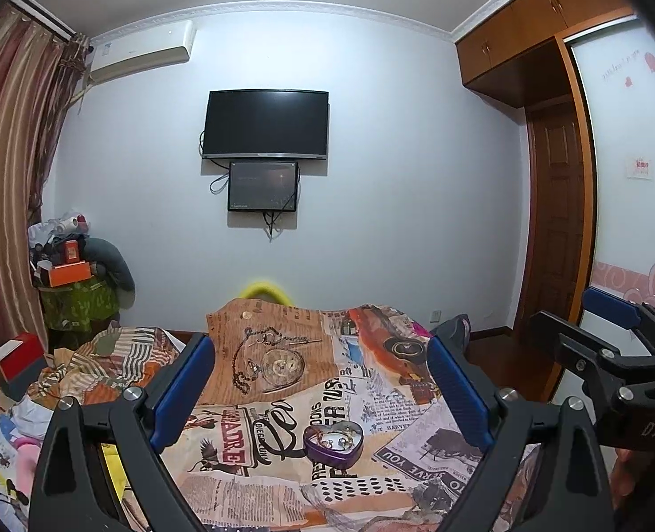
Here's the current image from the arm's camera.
Would you say the surface at x=95, y=236 is behind the bed cover located at x=276, y=486, depth-wise, from the camera's view? (yes/no)
Answer:
yes
Tell which is farther away: the surface at x=308, y=289 or the surface at x=238, y=120.
Answer:
the surface at x=308, y=289
Work out how far the surface at x=305, y=40 is from the camera's viewpoint.
Answer:
approx. 1.36 m
Calculate the distance from the surface at x=338, y=58 to the bed cover located at x=276, y=486.
Answer:
approx. 2.04 m
Tell me the distance from the viewpoint to the surface at x=338, y=58.
Answer:
approx. 1.43 m
Could you estimate how far the surface at x=108, y=297 is from the camera?
Answer:
approx. 1.30 m
